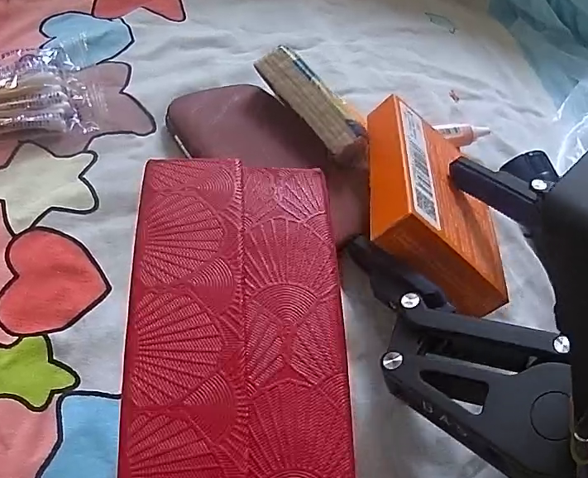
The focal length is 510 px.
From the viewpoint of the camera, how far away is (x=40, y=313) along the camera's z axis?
6.91 inches

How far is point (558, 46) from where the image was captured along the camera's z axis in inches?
20.57

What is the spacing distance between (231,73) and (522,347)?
0.21 meters

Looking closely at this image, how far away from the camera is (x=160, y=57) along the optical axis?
276mm

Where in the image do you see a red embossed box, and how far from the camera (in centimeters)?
(234, 360), 7.0 centimeters

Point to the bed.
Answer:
[471, 136]

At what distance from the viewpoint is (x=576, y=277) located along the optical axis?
0.10 metres

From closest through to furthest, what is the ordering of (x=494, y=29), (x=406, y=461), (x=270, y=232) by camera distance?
1. (x=270, y=232)
2. (x=406, y=461)
3. (x=494, y=29)

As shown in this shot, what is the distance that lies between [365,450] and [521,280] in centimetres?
15.3

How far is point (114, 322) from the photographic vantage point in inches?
7.28

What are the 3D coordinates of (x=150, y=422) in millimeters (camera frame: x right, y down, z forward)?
(-19, 24, 63)

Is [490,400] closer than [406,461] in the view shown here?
Yes

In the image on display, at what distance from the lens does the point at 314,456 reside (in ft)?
0.21

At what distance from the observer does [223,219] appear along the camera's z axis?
0.08 m

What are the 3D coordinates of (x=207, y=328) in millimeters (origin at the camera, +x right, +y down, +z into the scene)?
(-13, 13, 72)

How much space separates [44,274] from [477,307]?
0.19 metres

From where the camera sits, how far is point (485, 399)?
0.525 feet

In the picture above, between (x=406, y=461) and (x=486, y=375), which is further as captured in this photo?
(x=406, y=461)

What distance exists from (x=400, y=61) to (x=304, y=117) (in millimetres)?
165
